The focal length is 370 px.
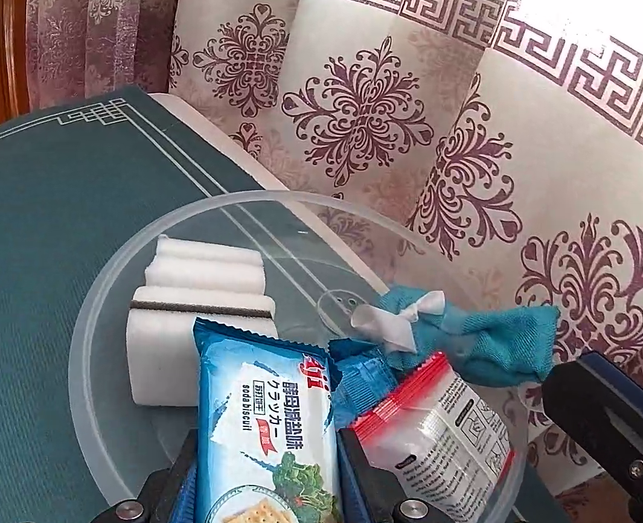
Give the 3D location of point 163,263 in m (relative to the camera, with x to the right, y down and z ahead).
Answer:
(-0.062, -0.001, 0.138)

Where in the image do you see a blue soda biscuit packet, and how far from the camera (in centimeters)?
(265, 461), 9.3 centimeters

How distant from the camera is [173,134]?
32.8 centimetres

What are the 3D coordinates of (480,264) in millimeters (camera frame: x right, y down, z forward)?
(106, -2, 233)

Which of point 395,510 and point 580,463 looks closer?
point 395,510

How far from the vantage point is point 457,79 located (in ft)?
0.89

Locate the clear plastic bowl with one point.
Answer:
[104, 304]

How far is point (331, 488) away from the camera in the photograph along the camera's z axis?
91mm

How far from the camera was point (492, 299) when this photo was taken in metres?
0.23

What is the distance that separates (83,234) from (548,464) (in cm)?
33.7

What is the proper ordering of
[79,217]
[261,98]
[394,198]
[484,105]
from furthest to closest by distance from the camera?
[261,98] > [394,198] > [79,217] > [484,105]

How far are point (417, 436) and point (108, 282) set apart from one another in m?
0.14

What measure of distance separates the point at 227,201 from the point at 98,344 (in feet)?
0.38

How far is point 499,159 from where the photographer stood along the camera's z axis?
20.2 cm

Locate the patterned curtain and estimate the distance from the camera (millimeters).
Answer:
(453,128), 228 millimeters

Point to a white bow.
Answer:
(392, 328)

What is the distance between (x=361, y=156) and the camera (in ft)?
1.10

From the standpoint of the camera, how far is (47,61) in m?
0.34

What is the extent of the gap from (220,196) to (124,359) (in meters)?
0.11

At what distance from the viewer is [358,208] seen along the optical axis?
24.7 centimetres

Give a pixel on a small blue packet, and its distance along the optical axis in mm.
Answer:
[360,375], 152 mm

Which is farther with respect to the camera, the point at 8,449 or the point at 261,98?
the point at 261,98
